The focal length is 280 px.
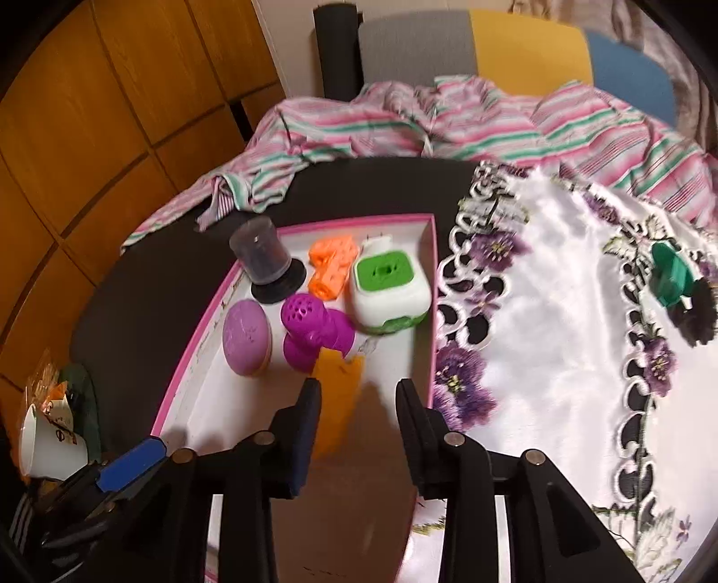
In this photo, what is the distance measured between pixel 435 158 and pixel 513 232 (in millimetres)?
201

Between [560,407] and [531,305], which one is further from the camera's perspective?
[531,305]

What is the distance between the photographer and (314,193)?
1.158 ft

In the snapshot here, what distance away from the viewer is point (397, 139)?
42.6cm

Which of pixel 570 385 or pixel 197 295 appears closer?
pixel 570 385

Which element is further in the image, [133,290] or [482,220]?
[133,290]

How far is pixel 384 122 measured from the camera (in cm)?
42.2

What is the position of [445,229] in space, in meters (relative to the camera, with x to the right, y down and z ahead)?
(0.084, -0.080, 0.244)

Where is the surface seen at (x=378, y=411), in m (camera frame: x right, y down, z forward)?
(0.013, 0.059, 0.161)

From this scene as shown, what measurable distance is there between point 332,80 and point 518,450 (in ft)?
3.772

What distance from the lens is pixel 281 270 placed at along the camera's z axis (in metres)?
0.232

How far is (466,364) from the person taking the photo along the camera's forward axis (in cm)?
16.5

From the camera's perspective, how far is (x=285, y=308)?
0.579 ft

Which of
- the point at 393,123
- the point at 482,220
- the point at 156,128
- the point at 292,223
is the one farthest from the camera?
the point at 156,128

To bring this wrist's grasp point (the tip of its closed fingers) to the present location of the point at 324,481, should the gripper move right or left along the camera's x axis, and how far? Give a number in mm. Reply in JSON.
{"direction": "left", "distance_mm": 20}

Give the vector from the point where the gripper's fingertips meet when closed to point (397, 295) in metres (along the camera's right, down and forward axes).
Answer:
(0.023, -0.047, 0.032)

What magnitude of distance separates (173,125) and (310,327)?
3.002ft

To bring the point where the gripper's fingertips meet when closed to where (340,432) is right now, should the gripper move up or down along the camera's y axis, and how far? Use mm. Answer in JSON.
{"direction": "down", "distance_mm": 34}

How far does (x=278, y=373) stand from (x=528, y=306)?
19.3cm

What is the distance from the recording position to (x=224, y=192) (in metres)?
0.376

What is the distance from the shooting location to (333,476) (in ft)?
0.465

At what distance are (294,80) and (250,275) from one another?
1277 mm

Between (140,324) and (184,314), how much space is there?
3.94 inches

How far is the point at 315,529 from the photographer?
12.3 centimetres

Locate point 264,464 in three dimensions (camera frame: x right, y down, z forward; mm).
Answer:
(-26, 43, 67)

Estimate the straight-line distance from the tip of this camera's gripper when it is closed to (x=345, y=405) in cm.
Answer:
3.7

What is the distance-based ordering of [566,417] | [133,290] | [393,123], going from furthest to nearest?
1. [393,123]
2. [133,290]
3. [566,417]
